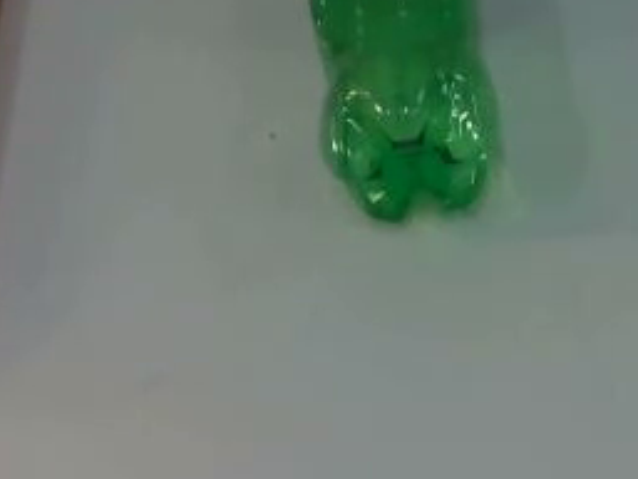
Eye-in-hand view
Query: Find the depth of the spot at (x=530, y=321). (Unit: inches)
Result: 19.6 inches
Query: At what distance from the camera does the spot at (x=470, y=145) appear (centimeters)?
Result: 51.6 centimeters
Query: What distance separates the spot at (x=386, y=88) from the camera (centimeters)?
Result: 51.6 centimeters
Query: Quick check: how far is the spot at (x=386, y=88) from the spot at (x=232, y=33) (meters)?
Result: 0.131 meters
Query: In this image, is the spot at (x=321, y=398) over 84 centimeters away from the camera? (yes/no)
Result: no
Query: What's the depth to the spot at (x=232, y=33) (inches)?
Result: 24.8 inches
